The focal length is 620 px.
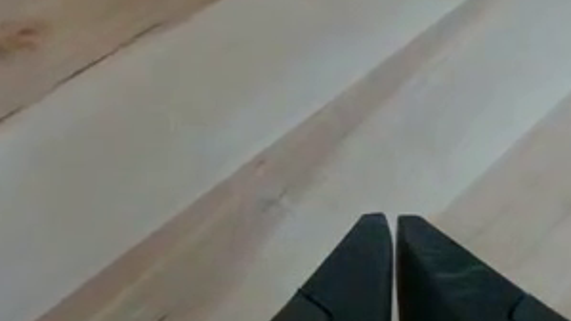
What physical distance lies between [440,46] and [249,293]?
10.1 centimetres

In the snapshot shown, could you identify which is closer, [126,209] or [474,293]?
[474,293]

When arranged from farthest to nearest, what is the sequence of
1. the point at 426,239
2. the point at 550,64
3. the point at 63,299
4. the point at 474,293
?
1. the point at 550,64
2. the point at 63,299
3. the point at 426,239
4. the point at 474,293

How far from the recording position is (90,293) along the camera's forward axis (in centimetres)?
16.9

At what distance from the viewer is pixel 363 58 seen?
7.73 inches

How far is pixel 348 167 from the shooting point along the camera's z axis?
0.19 meters

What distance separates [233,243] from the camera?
17.9 centimetres

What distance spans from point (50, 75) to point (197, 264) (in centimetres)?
6.6

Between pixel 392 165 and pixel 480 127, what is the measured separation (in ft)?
0.11

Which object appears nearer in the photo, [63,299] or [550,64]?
[63,299]

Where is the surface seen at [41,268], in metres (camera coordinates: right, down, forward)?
(-0.063, 0.028, 0.167)

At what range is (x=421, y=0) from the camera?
8.05 inches

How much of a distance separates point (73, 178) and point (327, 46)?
0.277 feet

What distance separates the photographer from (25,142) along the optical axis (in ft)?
0.56

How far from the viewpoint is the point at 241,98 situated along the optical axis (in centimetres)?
18.7

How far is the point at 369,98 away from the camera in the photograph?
0.20 m

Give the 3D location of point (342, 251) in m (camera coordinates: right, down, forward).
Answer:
(0.008, 0.013, 0.088)

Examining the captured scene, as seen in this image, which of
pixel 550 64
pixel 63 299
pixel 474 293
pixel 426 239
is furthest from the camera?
pixel 550 64

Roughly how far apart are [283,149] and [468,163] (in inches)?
2.38

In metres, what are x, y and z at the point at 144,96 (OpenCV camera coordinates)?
(-0.040, -0.019, 0.181)

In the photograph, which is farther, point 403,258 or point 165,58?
point 165,58

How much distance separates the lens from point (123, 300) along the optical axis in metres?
0.17

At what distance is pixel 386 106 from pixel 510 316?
0.13 meters
